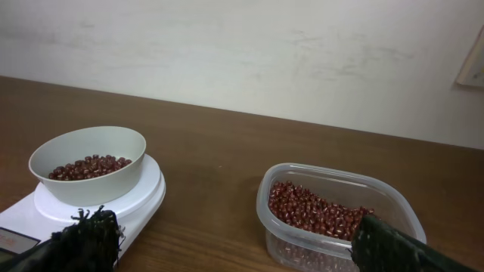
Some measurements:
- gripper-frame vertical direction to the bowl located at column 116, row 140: down
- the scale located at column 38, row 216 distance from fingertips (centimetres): 29
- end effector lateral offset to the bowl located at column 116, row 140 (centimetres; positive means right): -17
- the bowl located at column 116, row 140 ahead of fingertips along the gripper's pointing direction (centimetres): 23
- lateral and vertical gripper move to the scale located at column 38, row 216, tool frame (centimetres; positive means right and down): [-23, 12]
